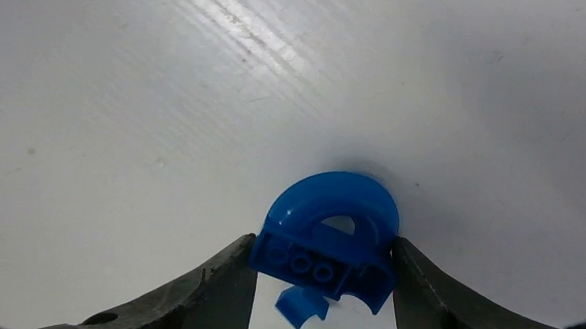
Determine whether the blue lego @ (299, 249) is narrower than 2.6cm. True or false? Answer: false
